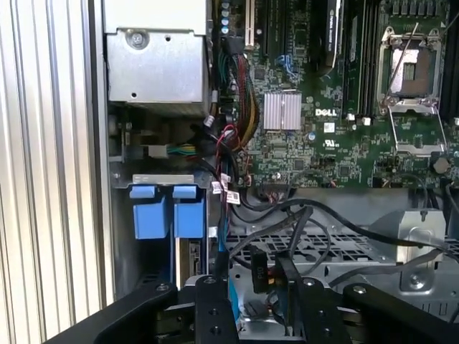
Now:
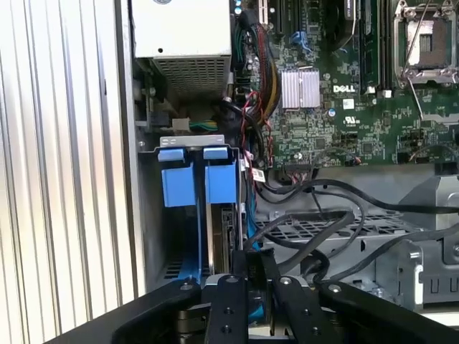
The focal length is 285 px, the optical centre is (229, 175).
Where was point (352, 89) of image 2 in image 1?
[334, 113]
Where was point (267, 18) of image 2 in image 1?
[253, 39]
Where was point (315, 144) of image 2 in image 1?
[293, 165]
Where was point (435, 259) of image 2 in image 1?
[394, 285]
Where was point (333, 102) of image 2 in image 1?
[314, 125]
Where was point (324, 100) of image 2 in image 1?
[305, 123]
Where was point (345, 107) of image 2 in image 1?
[325, 130]
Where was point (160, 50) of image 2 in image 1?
[133, 95]
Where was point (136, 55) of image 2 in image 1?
[110, 98]
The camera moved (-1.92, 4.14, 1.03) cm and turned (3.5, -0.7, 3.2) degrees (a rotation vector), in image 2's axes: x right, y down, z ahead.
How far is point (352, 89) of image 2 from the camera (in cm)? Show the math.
Match in image 1: (334, 113)
Lens distortion: small
Without the rotation = (334, 113) rotated by (-3.5, 0.7, -3.2) degrees = (334, 125)
Shift in y = 125 - 89 = 36 px
Pixels from centre = 125 - 175 = -50 px
Depth = (focal length × move down - pixels from centre × move ahead) / shift = (285 × 4.14 - (-50) × 1.03) / 36 = (1179.9 - (-51.5)) / 36 = 1231.4 / 36 = 34.2 cm
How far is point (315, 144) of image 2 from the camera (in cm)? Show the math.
Match in image 1: (293, 165)
Lens distortion: small
Without the rotation = (293, 165) rotated by (-3.5, 0.7, -3.2) degrees = (296, 179)
Shift in y = 179 - 144 = 35 px
Pixels from centre = 179 - 175 = 4 px
Depth = (focal length × move down - pixels from centre × move ahead) / shift = (285 × 4.14 - 4 × 1.03) / 35 = (1179.9 - 4.12) / 35 = 1175.78 / 35 = 33.6 cm
